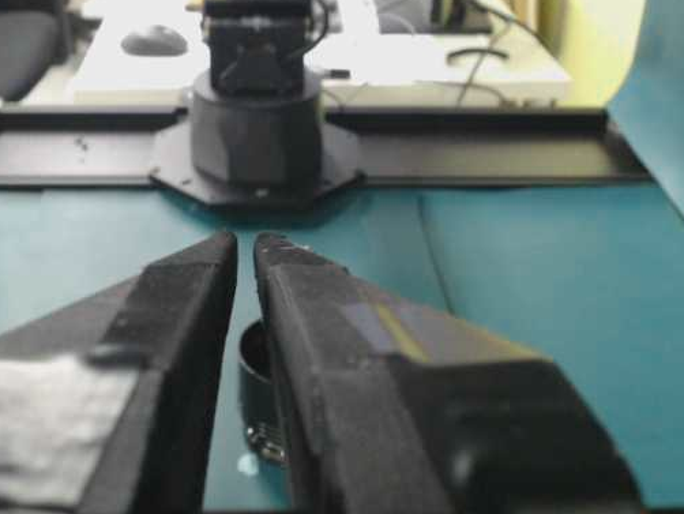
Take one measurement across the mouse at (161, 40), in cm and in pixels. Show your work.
Physical span: about 9.7 cm
Endpoints: (123, 40), (185, 40)
Apparent span = 185 - 123 = 62 px
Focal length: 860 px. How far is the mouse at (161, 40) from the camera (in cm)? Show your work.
Distance from the camera = focal length * physical span / apparent span = 860 * 9.7 / 62 = 134.5 cm
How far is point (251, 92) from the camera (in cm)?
73.4
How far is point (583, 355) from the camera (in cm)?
61.2
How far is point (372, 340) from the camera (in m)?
0.075
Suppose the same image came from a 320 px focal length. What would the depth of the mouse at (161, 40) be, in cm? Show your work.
Distance from the camera = focal length * physical span / apparent span = 320 * 9.7 / 62 = 50.1 cm
